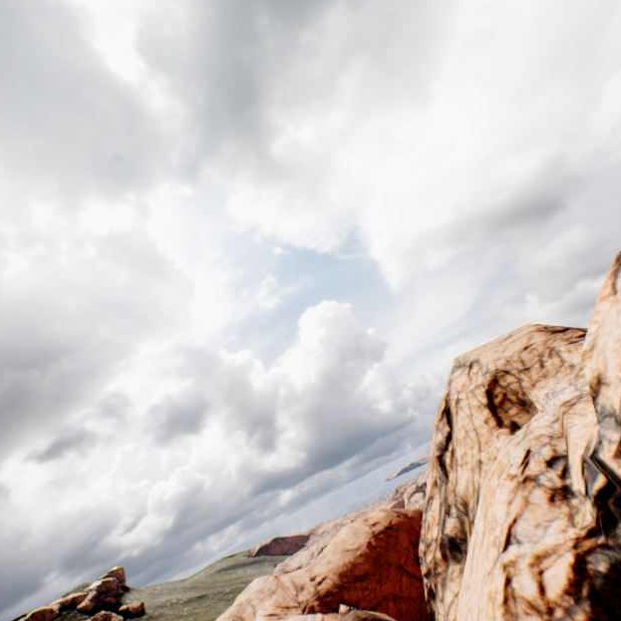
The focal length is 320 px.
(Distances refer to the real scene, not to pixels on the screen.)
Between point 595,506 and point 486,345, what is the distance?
9.97 metres

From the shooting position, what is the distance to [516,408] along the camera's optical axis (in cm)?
1290

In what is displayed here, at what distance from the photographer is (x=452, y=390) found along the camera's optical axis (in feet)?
55.8

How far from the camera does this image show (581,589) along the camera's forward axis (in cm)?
671

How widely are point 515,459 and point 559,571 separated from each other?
3.81 metres

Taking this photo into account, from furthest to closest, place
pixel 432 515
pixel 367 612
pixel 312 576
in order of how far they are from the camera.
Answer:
pixel 312 576 > pixel 432 515 > pixel 367 612

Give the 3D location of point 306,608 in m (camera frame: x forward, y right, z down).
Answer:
(18.82, -0.26, 17.72)

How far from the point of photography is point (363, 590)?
19164mm

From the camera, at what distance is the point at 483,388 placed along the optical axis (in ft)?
46.5

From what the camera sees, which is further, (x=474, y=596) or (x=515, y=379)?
(x=515, y=379)

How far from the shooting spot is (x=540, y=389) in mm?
11795

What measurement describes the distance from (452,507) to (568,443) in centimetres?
797

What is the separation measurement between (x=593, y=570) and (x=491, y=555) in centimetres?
294

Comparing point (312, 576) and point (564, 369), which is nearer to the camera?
point (564, 369)

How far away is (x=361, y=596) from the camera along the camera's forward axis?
62.3ft

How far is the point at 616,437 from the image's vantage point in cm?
626

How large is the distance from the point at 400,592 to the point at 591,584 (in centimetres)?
1698

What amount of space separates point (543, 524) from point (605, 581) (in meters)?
1.73

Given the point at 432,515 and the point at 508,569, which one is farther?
the point at 432,515

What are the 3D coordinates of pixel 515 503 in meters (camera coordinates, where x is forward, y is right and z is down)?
(9.20, 5.88, 5.57)

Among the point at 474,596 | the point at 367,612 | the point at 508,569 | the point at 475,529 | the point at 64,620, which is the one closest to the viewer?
the point at 508,569

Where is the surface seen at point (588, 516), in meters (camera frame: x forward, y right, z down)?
(7.67, 6.63, 4.95)

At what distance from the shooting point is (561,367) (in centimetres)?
1154
